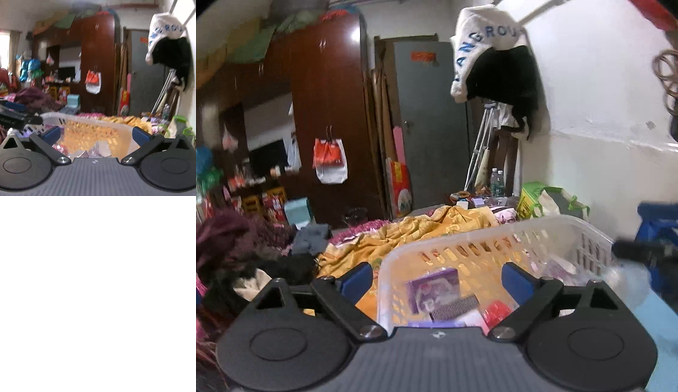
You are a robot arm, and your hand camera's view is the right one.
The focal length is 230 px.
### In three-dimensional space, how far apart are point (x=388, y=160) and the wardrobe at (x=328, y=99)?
0.92m.

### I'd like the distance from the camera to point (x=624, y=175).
0.60m.

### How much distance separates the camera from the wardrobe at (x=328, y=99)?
1.77m.

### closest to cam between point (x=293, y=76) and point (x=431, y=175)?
Point (x=293, y=76).

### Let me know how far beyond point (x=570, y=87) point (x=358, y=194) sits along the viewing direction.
1.39m.

